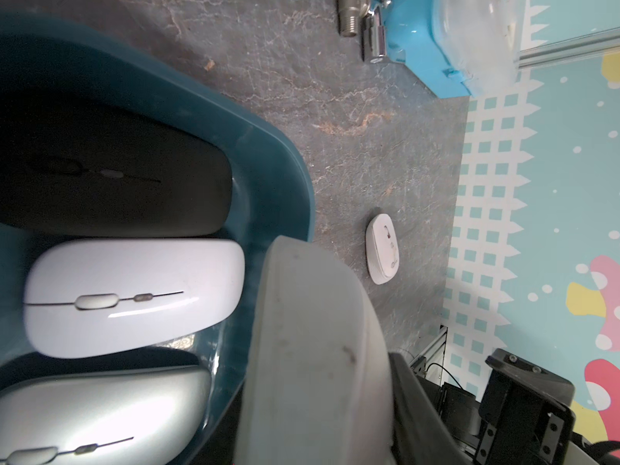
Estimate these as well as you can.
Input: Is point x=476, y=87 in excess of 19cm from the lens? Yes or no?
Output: yes
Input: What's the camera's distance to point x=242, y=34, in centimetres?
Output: 19.6
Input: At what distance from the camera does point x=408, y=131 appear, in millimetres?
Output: 424
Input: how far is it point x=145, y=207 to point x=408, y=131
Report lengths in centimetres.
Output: 40.5
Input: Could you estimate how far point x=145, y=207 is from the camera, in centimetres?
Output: 14.3
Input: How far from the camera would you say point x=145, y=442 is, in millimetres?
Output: 159
